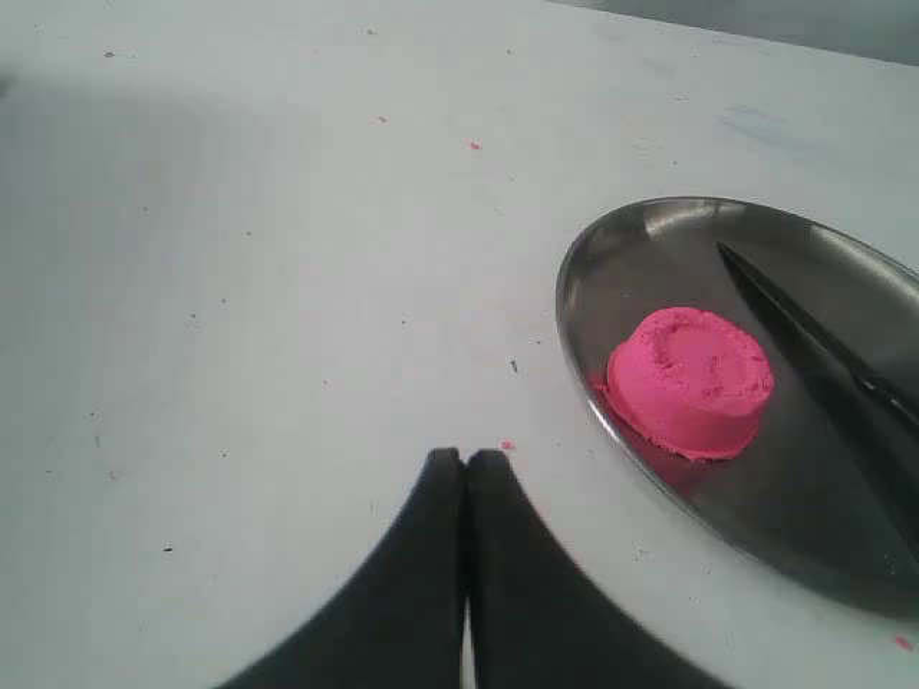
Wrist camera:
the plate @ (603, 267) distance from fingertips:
28.9cm
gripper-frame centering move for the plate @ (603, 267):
right: 7.9cm / down: 4.2cm
